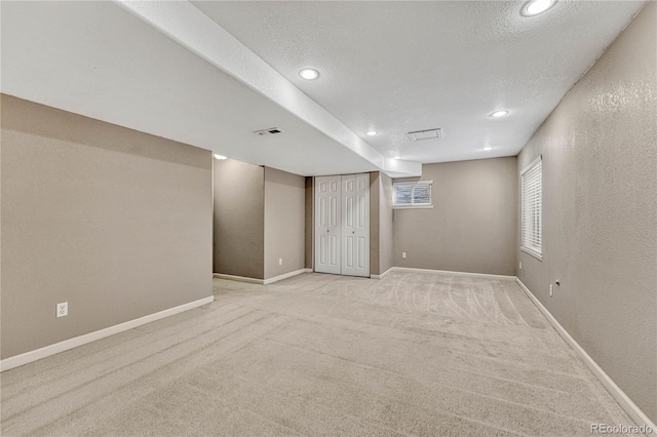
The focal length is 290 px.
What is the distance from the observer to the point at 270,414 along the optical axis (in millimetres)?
1778

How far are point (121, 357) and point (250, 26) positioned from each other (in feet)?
9.33

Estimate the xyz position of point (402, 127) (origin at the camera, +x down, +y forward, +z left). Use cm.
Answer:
(-122, 386, -100)

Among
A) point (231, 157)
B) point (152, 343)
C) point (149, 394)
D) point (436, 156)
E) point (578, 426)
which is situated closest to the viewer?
point (578, 426)

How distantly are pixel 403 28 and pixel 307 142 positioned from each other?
191 centimetres

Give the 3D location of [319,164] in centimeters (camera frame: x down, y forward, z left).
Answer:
(-95, 509, 15)

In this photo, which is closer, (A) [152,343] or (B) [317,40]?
(B) [317,40]

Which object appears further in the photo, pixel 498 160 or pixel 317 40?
pixel 498 160

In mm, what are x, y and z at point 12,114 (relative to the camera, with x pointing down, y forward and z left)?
(-841, 2322, 2548)

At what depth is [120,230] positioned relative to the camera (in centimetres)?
308

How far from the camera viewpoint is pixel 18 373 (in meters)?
2.23

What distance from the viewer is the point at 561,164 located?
3.00 metres

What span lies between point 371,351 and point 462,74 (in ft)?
8.41

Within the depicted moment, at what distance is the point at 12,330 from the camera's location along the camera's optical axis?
233 centimetres

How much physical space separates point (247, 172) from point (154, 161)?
2186mm

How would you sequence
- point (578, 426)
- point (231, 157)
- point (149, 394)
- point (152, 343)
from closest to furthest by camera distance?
point (578, 426) → point (149, 394) → point (152, 343) → point (231, 157)

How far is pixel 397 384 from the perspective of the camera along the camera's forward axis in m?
2.11

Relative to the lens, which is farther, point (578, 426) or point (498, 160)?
point (498, 160)

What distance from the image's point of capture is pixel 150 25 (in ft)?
4.92

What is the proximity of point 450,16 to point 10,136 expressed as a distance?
11.2 feet

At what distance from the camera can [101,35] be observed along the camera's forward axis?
5.18ft

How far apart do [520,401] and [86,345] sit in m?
3.66

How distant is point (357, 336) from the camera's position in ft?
9.67
